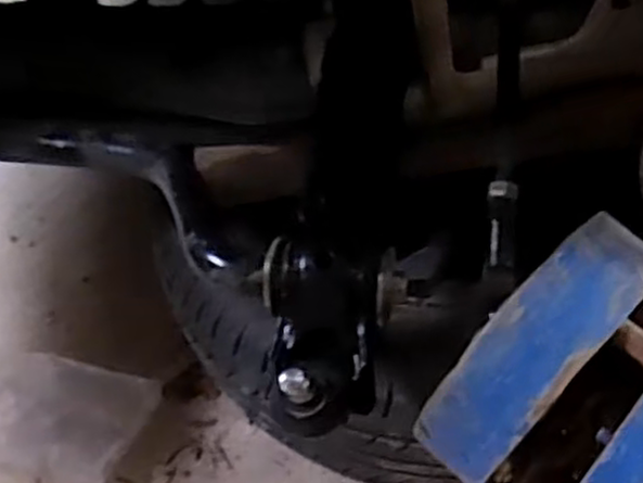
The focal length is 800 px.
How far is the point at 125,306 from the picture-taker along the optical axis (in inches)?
35.51

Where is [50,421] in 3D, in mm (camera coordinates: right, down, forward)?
(-244, 168, 790)

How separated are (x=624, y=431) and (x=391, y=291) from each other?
20.2cm

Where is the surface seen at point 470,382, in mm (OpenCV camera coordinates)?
(60, 57, 313)

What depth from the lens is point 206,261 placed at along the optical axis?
1.640 ft

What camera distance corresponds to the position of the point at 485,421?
0.31m

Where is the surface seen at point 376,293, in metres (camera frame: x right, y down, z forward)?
(0.033, 0.030, 0.457)

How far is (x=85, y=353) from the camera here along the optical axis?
855 millimetres

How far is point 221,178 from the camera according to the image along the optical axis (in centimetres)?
62.2

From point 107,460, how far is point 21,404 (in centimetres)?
13.9

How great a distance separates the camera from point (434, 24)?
0.54m

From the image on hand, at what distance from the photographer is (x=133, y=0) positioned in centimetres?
83.1

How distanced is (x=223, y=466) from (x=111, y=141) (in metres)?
0.30

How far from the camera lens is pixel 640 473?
28.0 cm

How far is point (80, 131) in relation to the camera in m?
0.61
